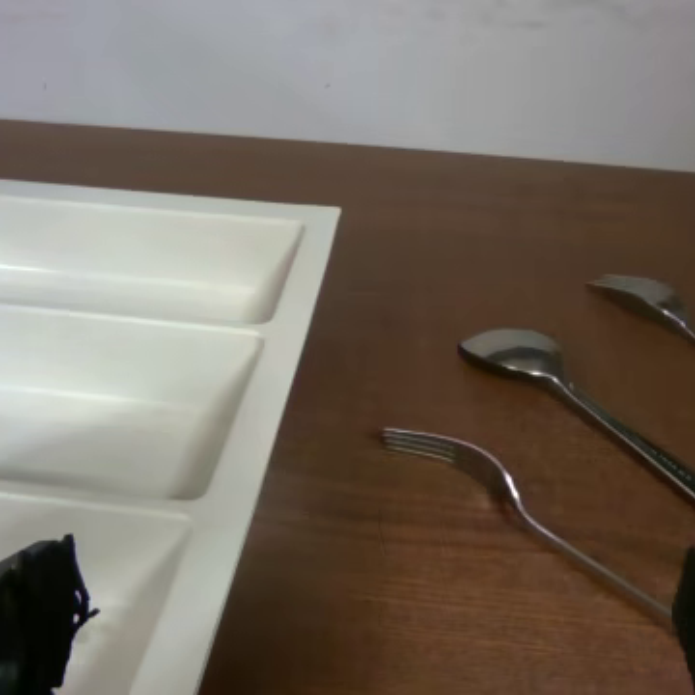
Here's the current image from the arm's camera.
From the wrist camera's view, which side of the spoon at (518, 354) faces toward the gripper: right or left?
Left

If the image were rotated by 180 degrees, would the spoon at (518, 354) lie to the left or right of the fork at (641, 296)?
Right

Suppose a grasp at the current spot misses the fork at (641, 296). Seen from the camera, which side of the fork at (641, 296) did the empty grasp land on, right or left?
Left

